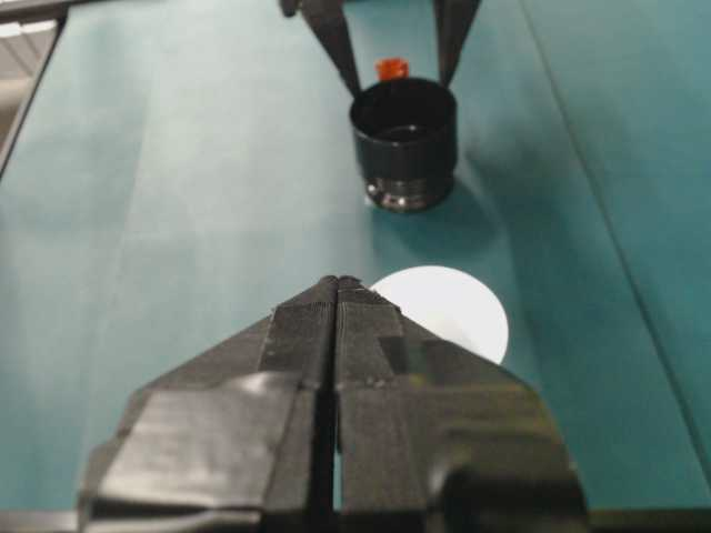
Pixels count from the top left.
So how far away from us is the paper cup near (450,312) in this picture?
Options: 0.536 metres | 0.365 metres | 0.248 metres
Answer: 0.365 metres
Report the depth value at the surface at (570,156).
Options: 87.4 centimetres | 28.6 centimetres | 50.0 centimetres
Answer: 50.0 centimetres
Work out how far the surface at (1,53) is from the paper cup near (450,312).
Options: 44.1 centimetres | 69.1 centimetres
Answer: 69.1 centimetres
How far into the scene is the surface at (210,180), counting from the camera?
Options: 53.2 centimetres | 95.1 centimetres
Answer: 53.2 centimetres
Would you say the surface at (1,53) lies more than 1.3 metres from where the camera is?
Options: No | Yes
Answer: No
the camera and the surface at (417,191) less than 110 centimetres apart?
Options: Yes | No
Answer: Yes
